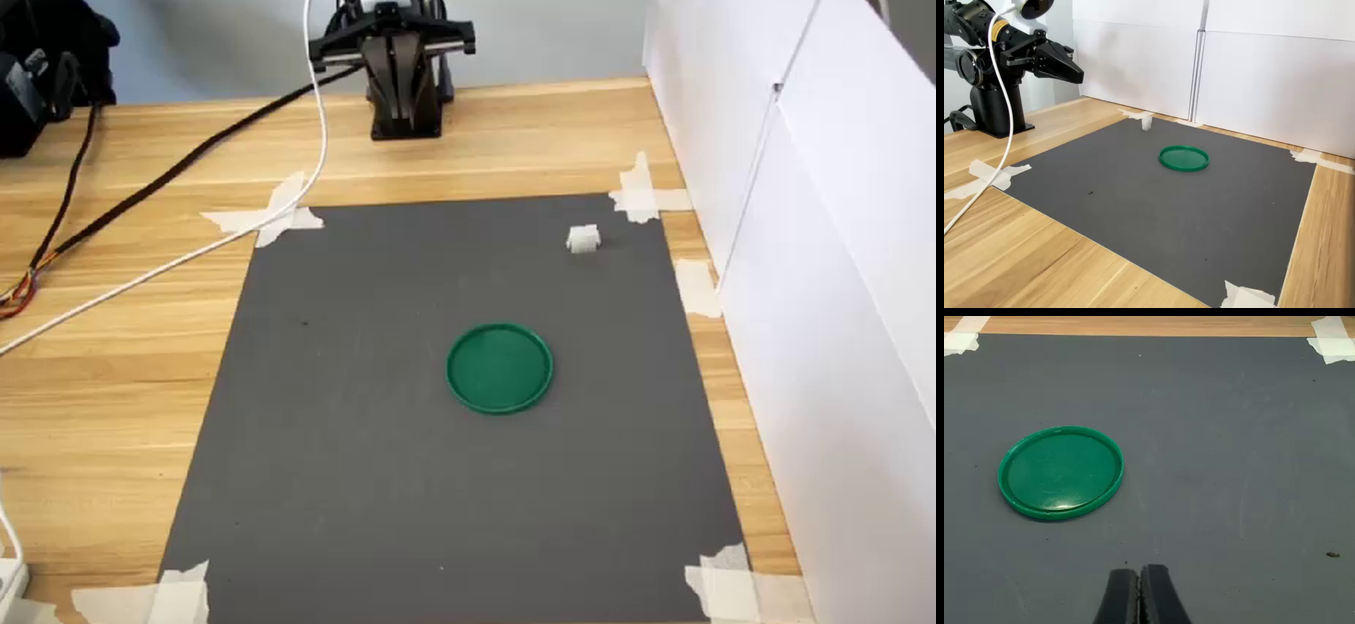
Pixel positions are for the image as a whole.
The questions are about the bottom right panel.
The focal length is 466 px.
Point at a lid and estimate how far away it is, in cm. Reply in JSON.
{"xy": [1061, 473], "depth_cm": 32.7}
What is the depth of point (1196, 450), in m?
0.34
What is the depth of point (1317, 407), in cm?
37.5
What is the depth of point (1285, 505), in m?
0.30
